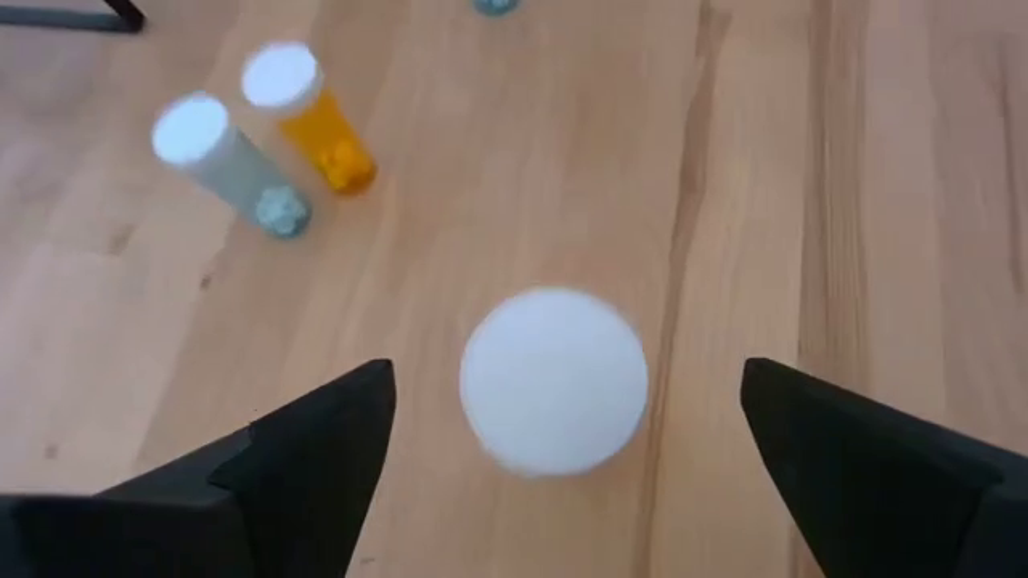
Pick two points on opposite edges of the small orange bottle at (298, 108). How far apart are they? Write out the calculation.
Real size ≈ 6.2 cm
Opposite edges: (263, 49), (349, 192)
Size in pixels = sqrt((349 - 263)^2 + (192 - 49)^2) = 167 px
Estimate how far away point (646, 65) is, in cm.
22.8
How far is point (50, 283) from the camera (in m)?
0.228
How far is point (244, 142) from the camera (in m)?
0.179
